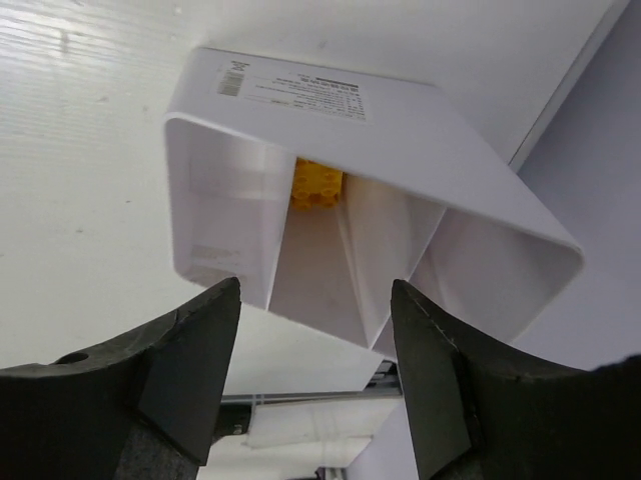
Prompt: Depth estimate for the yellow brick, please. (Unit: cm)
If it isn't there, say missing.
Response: 23.2 centimetres

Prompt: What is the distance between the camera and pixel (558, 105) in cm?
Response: 25.9 centimetres

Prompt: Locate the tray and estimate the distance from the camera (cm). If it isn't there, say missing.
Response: (300, 105), 16.5 centimetres

